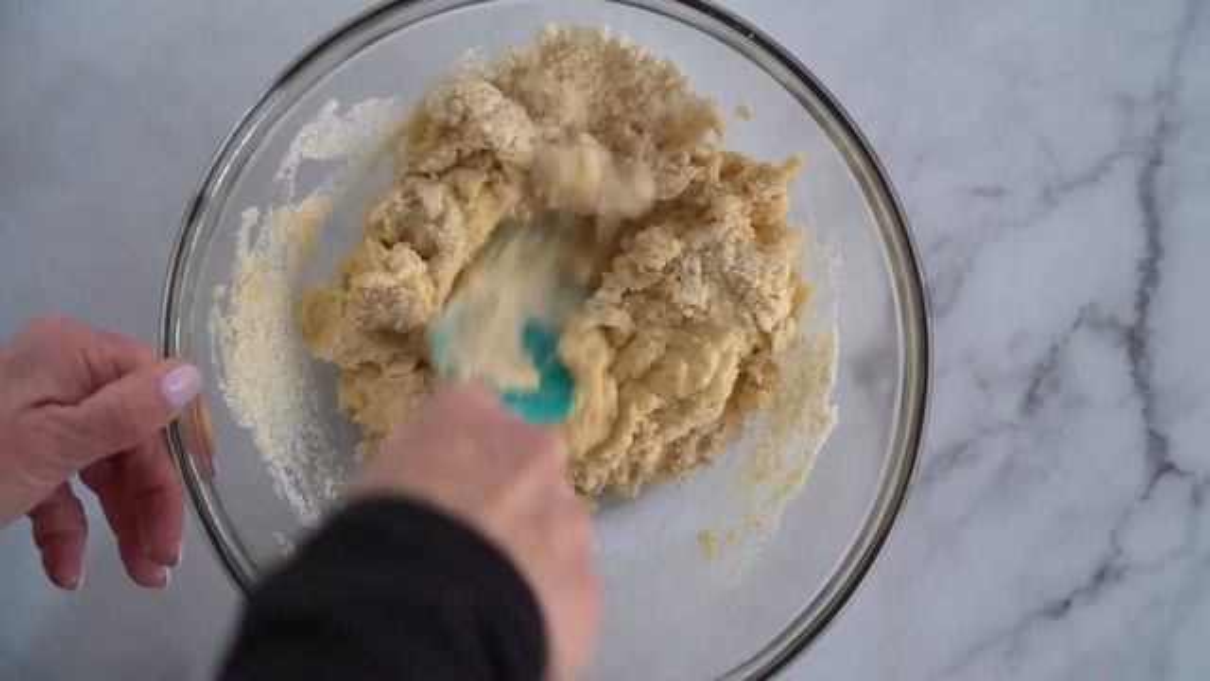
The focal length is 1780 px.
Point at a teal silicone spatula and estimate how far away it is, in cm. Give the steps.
Location: (513, 324)
Edges: (513, 226), (513, 411)
Apparent size = 411 - 226 = 185 px
True size ≈ 6.5 cm
Depth = focal length · true size / apparent size = 1780 · 6.5 / 185 = 62.5 cm
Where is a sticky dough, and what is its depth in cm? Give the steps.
Location: (630, 237)
Edges: (377, 199), (800, 305)
Apparent size = √((800 - 377)² + (305 - 199)²) = 436 px
True size ≈ 15.2 cm
Depth = focal length · true size / apparent size = 1780 · 15.2 / 436 = 62.1 cm
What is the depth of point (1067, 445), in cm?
67.8
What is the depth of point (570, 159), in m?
0.612
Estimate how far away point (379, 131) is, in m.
0.653
